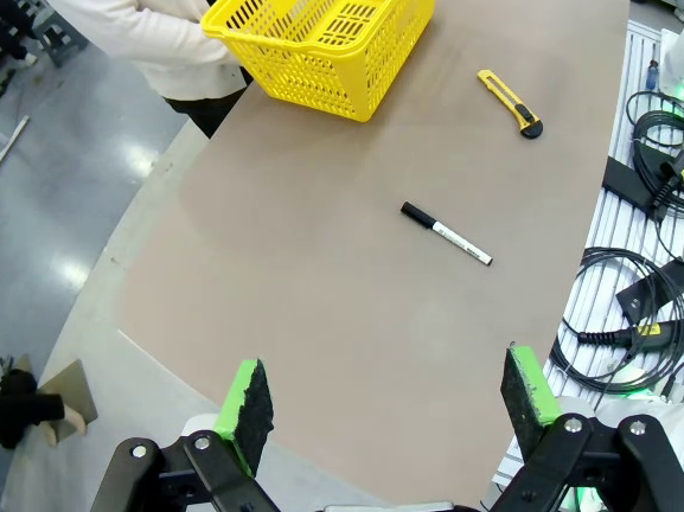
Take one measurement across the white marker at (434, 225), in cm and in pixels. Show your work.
True size ≈ 13.5 cm
Edges: (403, 206), (491, 262)
Size in pixels = √((491 - 403)² + (262 - 206)²) = 104 px
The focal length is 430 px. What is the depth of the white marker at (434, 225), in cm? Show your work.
Depth = focal length · true size / size in pixels = 430 · 13.5 / 104 = 55.8 cm
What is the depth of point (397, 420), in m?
0.468
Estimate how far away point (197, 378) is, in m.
0.523
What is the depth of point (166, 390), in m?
1.409
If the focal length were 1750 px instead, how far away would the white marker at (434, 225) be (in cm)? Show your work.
Depth = focal length · true size / size in pixels = 1750 · 13.5 / 104 = 227.2 cm
